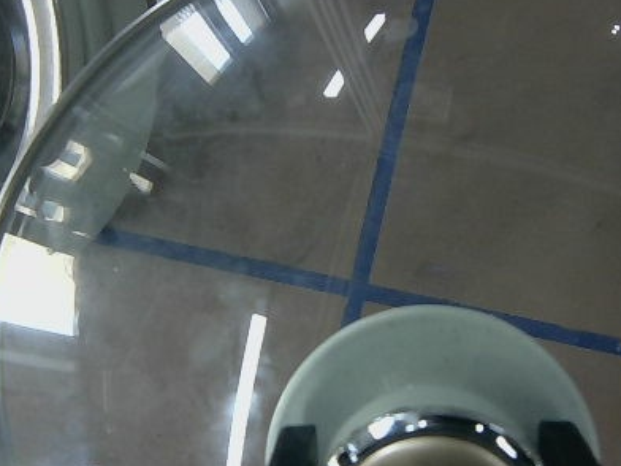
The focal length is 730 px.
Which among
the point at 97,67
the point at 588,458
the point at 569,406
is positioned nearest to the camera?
the point at 588,458

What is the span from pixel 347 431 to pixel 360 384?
0.011 m

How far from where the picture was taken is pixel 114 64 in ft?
0.670

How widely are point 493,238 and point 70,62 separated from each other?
21.6 cm

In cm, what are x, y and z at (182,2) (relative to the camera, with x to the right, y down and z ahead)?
(-3.5, -6.3, 20.1)

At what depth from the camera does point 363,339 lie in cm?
15.8

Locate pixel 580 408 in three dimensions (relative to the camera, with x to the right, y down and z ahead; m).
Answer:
(0.056, 0.036, 0.150)

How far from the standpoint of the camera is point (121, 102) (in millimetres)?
213

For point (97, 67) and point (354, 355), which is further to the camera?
point (97, 67)

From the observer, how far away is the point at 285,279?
14.57 inches

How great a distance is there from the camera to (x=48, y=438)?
0.744ft

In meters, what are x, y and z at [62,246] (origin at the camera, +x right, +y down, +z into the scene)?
(-0.074, 0.004, 0.228)

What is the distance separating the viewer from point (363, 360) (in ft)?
0.514

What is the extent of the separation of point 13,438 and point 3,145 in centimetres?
18.9

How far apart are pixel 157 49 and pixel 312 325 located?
7.61 inches

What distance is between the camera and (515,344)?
0.507ft

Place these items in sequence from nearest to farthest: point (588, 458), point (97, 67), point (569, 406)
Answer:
point (588, 458) < point (569, 406) < point (97, 67)

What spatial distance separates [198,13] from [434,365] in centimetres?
11.7

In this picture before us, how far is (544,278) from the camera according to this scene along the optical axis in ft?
1.258

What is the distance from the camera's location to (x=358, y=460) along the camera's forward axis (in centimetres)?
13.4

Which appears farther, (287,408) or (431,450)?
(287,408)

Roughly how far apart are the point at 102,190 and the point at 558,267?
245 mm
